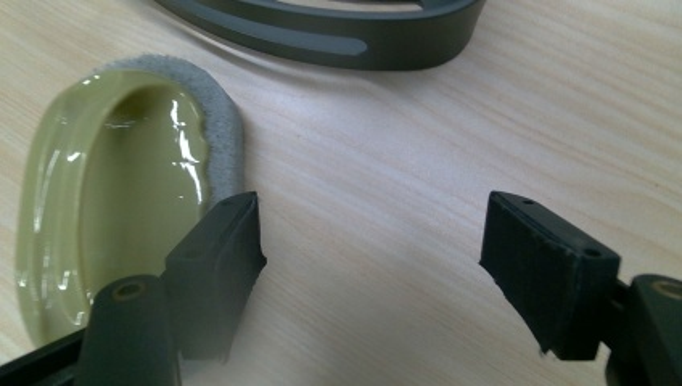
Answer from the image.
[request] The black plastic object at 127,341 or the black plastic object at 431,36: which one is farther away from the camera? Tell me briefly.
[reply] The black plastic object at 431,36, it's more distant.
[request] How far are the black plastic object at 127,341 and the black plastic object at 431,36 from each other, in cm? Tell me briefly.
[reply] About 13.5 centimetres, straight-line.
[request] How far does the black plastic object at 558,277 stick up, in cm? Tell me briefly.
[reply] It stands 6.9 centimetres high.
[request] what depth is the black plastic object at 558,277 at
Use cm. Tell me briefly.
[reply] Maybe 8.7 centimetres.
